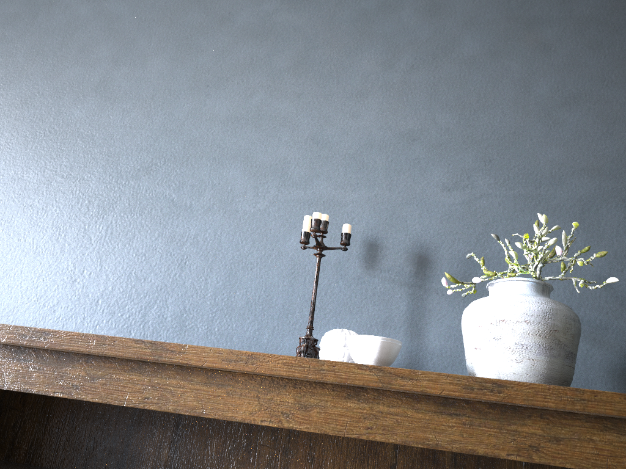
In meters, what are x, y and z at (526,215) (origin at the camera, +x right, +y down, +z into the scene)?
(0.60, -0.08, 1.53)

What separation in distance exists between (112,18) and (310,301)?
1.35 metres

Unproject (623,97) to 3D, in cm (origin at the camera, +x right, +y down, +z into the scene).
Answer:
(92, -43, 160)

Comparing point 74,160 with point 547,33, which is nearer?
point 547,33

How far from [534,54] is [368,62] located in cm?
52

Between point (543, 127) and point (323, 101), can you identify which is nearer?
point (543, 127)

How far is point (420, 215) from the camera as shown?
5.19 ft

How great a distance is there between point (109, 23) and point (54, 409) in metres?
1.39

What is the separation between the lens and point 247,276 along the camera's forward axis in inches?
63.4

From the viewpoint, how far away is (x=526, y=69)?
1.68 m

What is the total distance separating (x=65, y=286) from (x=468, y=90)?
140 cm

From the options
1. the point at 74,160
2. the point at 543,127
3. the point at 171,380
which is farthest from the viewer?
the point at 74,160

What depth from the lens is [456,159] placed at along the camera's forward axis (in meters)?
1.62

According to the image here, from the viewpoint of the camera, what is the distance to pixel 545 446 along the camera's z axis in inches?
37.7

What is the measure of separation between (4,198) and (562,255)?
1.74 metres

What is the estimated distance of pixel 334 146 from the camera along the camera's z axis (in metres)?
1.70

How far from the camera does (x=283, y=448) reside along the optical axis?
139cm

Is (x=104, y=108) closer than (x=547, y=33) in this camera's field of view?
No

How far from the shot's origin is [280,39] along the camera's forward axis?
1877 mm

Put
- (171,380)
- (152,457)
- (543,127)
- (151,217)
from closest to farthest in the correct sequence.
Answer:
1. (171,380)
2. (152,457)
3. (543,127)
4. (151,217)

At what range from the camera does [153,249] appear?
1691 mm

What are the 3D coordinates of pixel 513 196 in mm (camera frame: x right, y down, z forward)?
(577, -135, 1556)

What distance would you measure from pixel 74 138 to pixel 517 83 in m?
1.48
